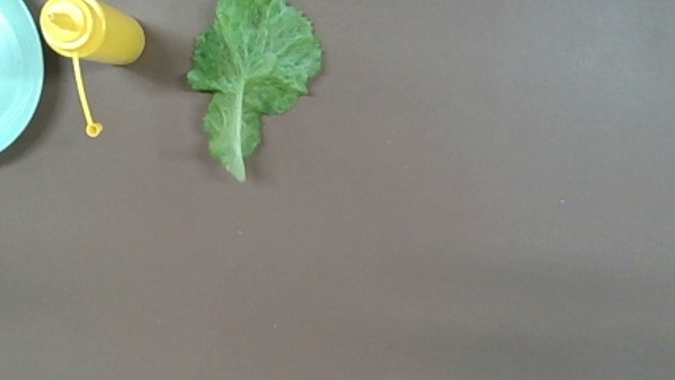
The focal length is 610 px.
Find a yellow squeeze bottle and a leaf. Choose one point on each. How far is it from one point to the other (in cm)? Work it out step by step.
Yellow squeeze bottle: at (81, 29), depth ≈ 43.3 cm
Leaf: at (257, 57), depth ≈ 56.4 cm
Difference in the image plane ≈ 12.3 cm
Depth difference = 56.4 − 43.3 = 13.1 cm
Total distance = √(difference in the image plane² + depth difference²) = √(12.3² + 13.1²) = 18.0 cm
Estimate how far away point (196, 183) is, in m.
0.611
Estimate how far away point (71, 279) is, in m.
0.634
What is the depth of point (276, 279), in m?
0.630
